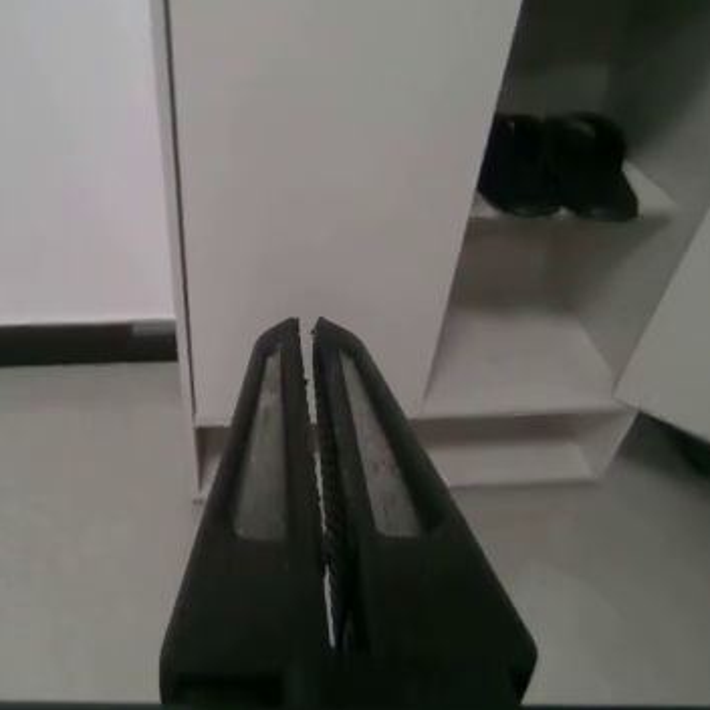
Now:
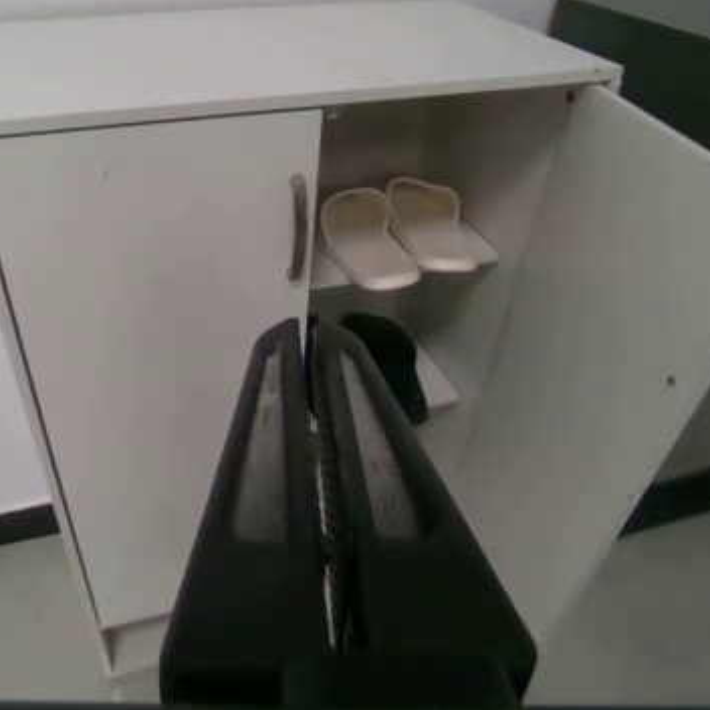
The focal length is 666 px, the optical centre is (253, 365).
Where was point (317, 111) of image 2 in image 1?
out of view
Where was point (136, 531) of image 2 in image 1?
[265, 273]
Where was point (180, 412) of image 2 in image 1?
[349, 82]
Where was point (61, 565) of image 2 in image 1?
[162, 391]
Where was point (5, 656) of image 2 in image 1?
[90, 465]
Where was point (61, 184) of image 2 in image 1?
out of view
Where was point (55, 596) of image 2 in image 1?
[152, 418]
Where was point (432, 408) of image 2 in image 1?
[642, 213]
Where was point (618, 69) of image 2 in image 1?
out of view
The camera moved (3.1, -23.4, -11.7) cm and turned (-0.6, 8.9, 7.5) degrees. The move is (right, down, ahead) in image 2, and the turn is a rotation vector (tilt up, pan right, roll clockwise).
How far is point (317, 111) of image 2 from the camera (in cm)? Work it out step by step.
In image 1: out of view, so can't triangulate
Depth by eye ≈ 42.7 cm
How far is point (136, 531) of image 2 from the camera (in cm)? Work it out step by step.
In image 1: (265, 273)
Lens distortion: small
With the camera's turn undone = (265, 273) rotated by (0.6, -8.9, -7.5) degrees = (148, 271)
Shift in y = 271 − 531 = -260 px
Pixels from centre = 271 − 365 = -94 px
Depth = (focal length × move down − pixels from centre × move ahead) ÷ shift = (666 × (-23.4) − (-94) × (-11.7)) ÷ (-260) = (-15584.4 − 1099.8) ÷ (-260) = -16684.2 ÷ (-260) = 64.2 cm
